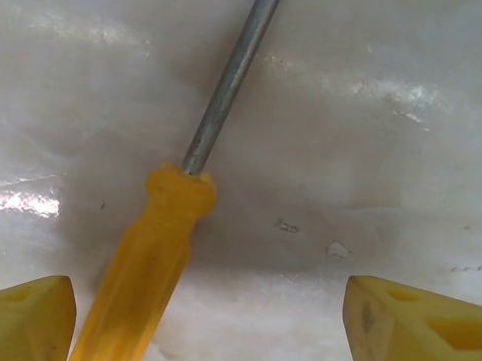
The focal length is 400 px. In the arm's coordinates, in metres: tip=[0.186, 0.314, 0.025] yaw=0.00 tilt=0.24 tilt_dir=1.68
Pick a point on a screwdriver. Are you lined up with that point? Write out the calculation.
Screwdriver: at (148, 253)
Going straight down, the gripper lands at: (210, 256)
Offset right in the image ≈ -0.015 m
Offset up in the image ≈ 0.007 m
Image right, in the arm's axes = (cos(yaw), sin(yaw)) = (cos(0.00), sin(0.00)) = (1.000, 0.000)
Image up, in the arm's axes = (-sin(yaw), cos(yaw)) = (0.000, 1.000)
Move = offset right · image right + offset up · image up = -0.015 · (1.000, 0.000) + 0.007 · (0.000, 1.000) = (-0.015, 0.007) m
Target = tip + move = (0.186, 0.314) + (-0.015, 0.007) = (0.171, 0.321) m
Distance to move = √((-0.015)² + 0.007²) = 0.017 m
Lined up (within 0.02 m)? 0.017 < 0.02, so yes
